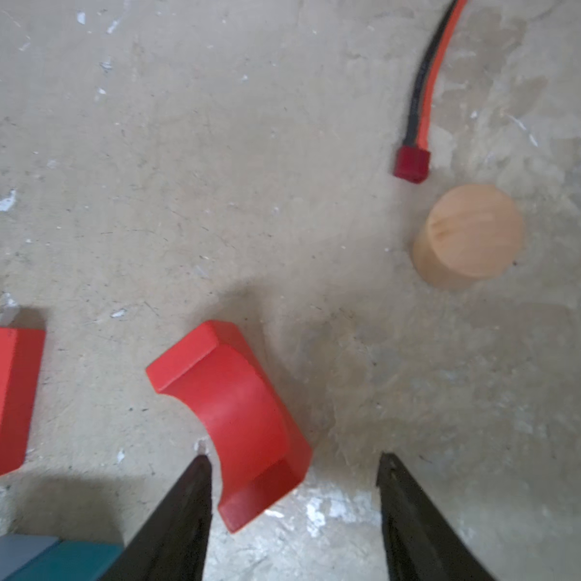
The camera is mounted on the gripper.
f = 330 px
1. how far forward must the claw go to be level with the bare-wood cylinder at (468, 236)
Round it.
Approximately 4 centimetres.
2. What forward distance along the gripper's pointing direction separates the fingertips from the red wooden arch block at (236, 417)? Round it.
I'd say 3 centimetres.
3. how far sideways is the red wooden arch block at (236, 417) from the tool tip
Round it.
Something like 2 centimetres to the left.
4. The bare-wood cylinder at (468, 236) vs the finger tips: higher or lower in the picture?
In the picture, the bare-wood cylinder at (468, 236) appears higher than the finger tips.
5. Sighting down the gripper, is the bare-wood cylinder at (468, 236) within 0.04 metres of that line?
no
